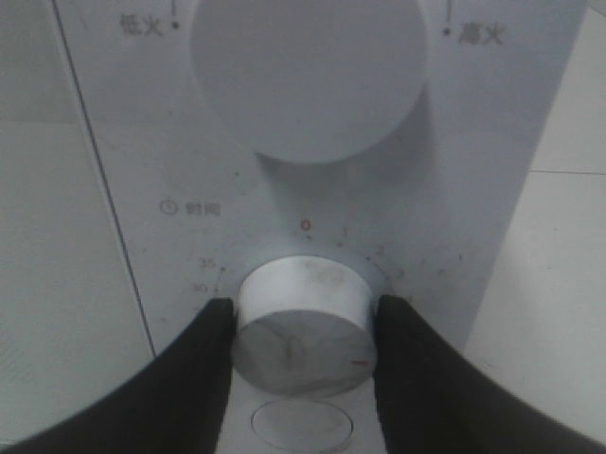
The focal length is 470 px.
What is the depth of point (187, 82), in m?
0.09
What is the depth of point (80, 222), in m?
0.12
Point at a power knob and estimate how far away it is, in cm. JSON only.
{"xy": [309, 75], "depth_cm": 7.3}
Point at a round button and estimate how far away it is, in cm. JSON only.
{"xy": [300, 423], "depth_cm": 16.5}
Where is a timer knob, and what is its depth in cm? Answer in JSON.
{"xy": [300, 331], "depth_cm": 11.0}
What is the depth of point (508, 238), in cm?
32.3
